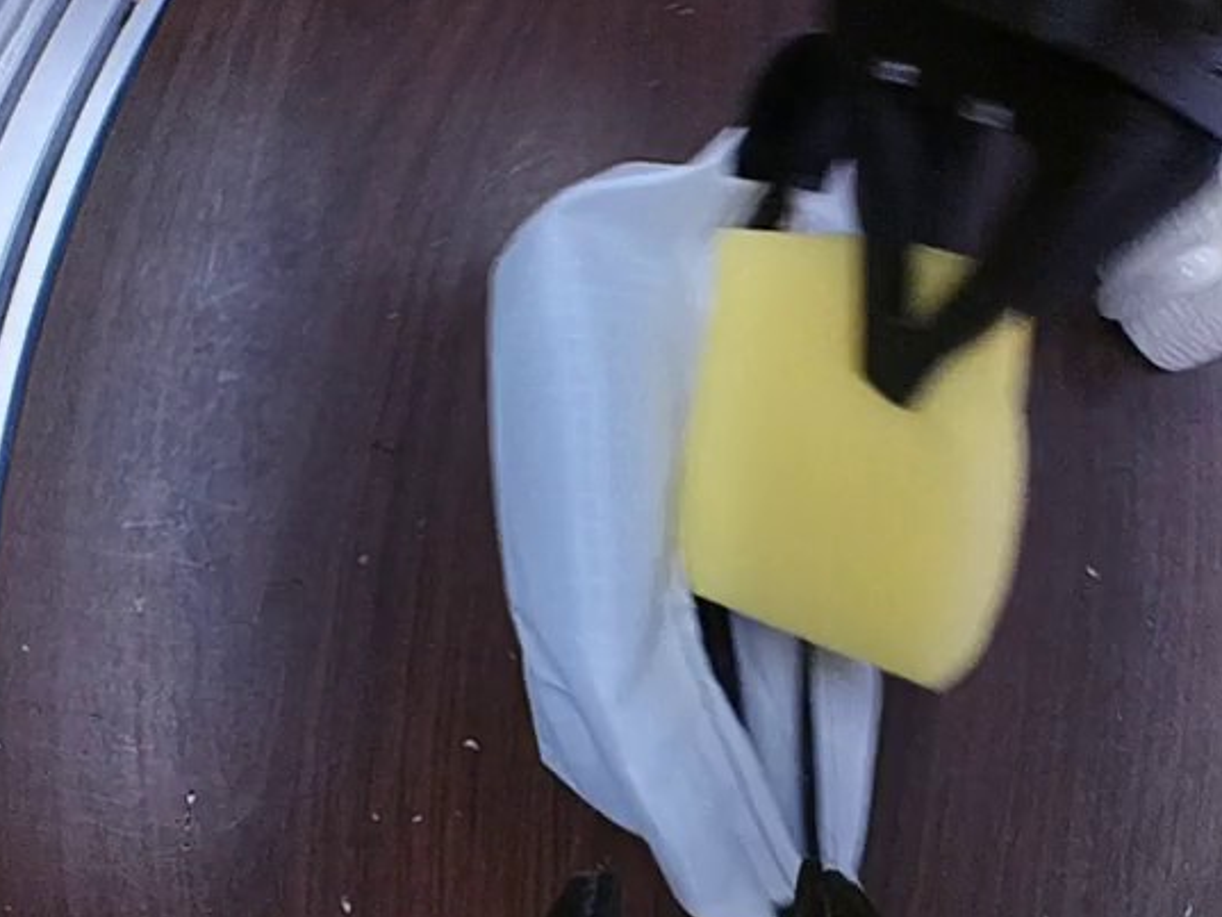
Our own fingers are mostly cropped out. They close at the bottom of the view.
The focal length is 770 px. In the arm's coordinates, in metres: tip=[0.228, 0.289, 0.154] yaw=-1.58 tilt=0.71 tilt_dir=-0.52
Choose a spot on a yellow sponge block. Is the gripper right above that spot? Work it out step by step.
Yellow sponge block: at (849, 519)
Spot straight below the gripper: (531, 763)
Offset right in the image ≈ 0.047 m
Offset up in the image ≈ 0.059 m
Image right, in the arm's axes = (cos(yaw), sin(yaw)) = (cos(-1.58), sin(-1.58)) = (-0.009, -1.000)
Image up, in the arm's axes = (-sin(yaw), cos(yaw)) = (1.000, -0.009)
Move = offset right · image right + offset up · image up = 0.047 · (-0.009, -1.000) + 0.059 · (1.000, -0.009) = (0.059, -0.048) m
New position = tip + move = (0.228, 0.289) + (0.059, -0.048) = (0.287, 0.241) m
Length of the move = √(0.059² + (-0.048)²) = 0.076 m
Lined up (within 0.02 m)? 0.076 ≥ 0.02, so no
